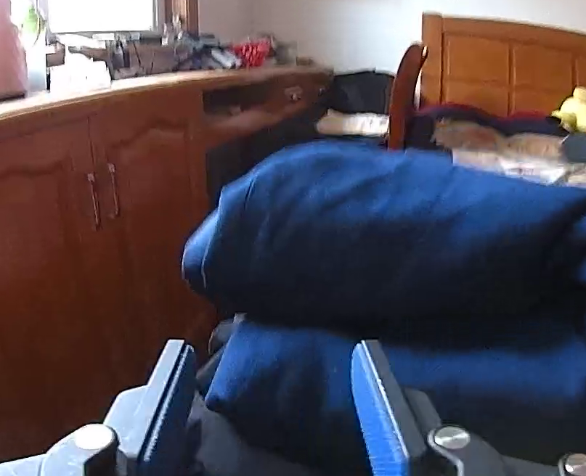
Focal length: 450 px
Input: Could you check if the point at 293,104 is closer to the camera than 4000 millimeters? Write 1 for yes and 0 for no.
Output: 1
Input: closer one? the point at 360,84 / the point at 45,280
Output: The point at 45,280.
Input: Guess how far the point at 30,38 is from the lens. Use millimeters.
Output: 797 millimeters.
Input: How far is the point at 40,62 from me, looking through this camera (millimeters)?
Output: 791 millimeters.
Input: Not the pixel distance, the real one: how far is the point at 40,62 from the point at 30,38 (millimeters)?
Output: 82 millimeters.
